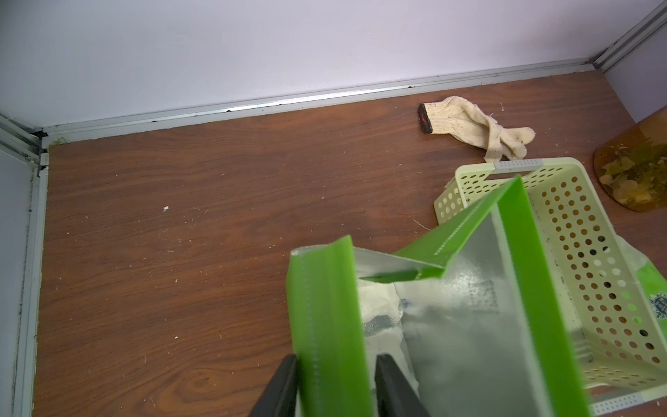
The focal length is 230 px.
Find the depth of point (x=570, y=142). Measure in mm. 477
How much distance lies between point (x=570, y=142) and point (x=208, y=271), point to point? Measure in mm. 715
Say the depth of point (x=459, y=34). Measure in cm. 41.3
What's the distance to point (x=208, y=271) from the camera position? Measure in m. 0.337
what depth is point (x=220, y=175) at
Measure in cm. 38.4
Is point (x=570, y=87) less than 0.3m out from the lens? No
